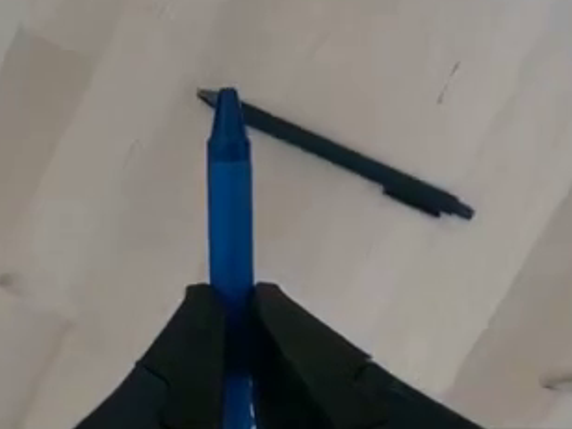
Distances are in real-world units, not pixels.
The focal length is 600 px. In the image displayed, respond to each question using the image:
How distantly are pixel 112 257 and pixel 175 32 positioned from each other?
0.398ft

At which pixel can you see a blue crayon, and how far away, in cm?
(227, 179), 10.2 cm

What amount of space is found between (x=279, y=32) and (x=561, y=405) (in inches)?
9.21

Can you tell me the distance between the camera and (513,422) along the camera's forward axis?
328 mm

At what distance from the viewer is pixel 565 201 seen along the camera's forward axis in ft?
1.042

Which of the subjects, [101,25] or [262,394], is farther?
[101,25]

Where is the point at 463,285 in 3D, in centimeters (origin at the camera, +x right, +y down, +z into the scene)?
(8.6, 3.5, 32.0)

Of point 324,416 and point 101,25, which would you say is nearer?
point 324,416

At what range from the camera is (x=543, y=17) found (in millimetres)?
309

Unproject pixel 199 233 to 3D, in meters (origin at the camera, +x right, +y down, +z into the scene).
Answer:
(-0.046, 0.010, 0.312)

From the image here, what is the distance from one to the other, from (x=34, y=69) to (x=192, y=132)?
3.56 inches

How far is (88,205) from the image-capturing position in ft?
1.013

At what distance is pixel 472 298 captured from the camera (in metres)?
0.321

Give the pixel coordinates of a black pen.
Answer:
(342, 158)

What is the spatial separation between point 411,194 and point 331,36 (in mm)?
87

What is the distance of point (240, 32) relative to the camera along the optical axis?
303mm

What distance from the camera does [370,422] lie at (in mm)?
64

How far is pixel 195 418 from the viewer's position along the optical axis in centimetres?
6.2
